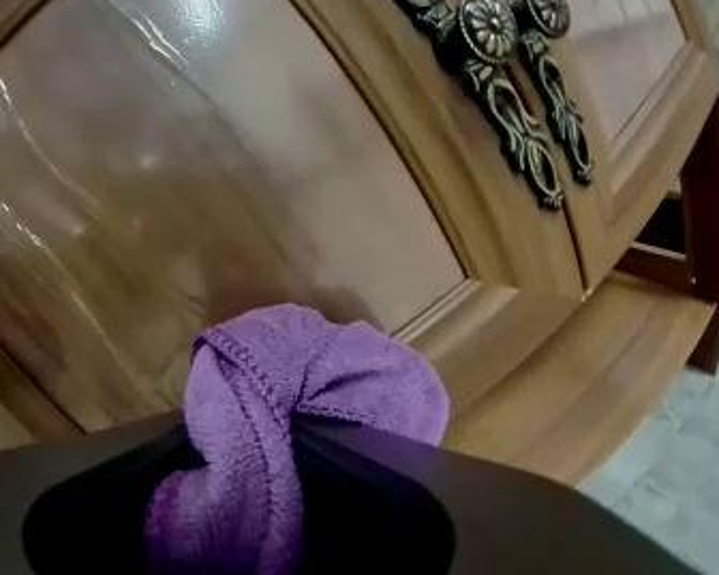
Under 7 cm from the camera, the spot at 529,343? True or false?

false

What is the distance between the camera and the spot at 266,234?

The depth at the spot at 266,234 is 10.2 cm.

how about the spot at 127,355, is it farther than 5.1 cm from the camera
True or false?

true

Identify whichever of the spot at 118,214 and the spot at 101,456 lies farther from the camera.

Of the pair the spot at 118,214 and the spot at 101,456, the one farther out is the spot at 118,214.

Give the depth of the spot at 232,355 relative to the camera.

Measured from the camera, the spot at 232,355 is 8.1 cm away.

